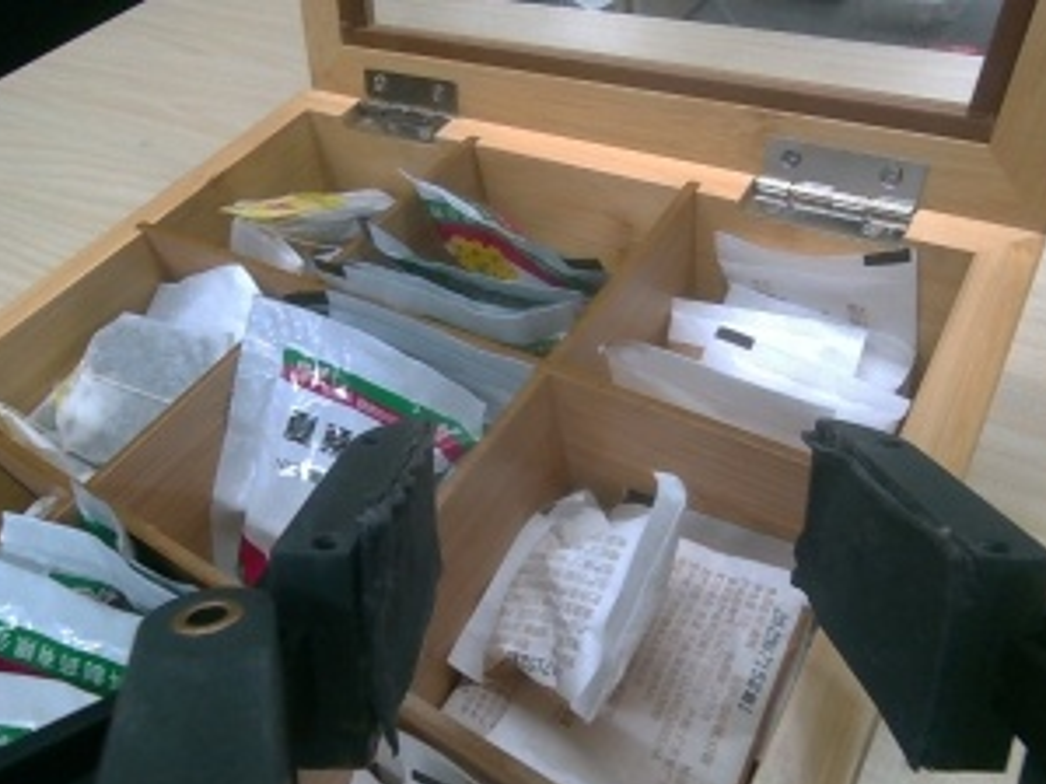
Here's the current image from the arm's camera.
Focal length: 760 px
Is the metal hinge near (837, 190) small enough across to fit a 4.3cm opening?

Yes.

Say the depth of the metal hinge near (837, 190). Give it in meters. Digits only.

0.183

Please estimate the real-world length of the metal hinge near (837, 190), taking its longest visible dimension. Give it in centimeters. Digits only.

3.8

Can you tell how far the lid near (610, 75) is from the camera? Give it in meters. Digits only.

0.203

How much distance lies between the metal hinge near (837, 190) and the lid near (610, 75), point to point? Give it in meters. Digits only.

0.068

